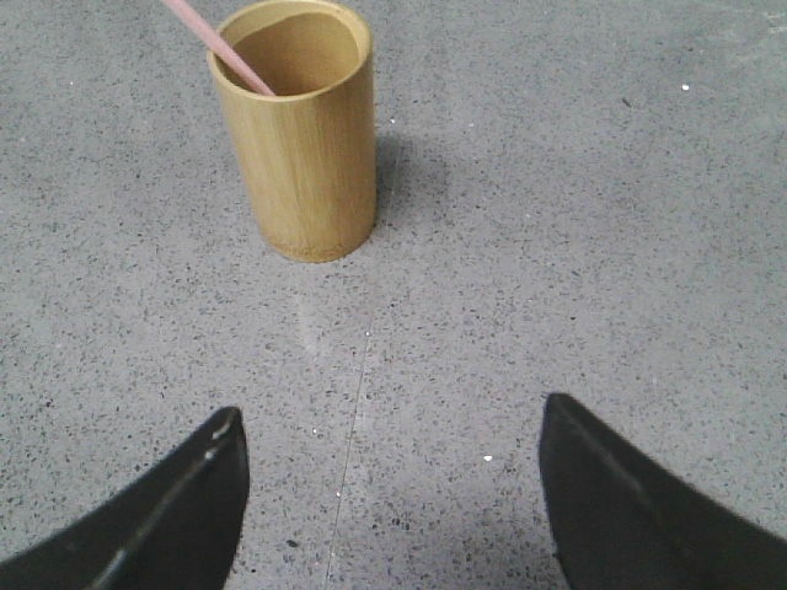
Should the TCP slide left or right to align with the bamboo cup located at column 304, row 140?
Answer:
Left.
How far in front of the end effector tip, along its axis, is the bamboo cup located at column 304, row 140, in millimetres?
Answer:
Approximately 205 mm.
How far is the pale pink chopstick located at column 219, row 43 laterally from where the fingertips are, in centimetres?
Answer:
Left: 8.5 cm.
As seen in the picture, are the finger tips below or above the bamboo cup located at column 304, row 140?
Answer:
Below.
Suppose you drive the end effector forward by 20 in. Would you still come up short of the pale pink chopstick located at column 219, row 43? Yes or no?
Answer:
No.
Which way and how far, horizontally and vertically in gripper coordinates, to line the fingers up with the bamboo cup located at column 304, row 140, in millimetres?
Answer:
Left: 46 mm; up: 31 mm.
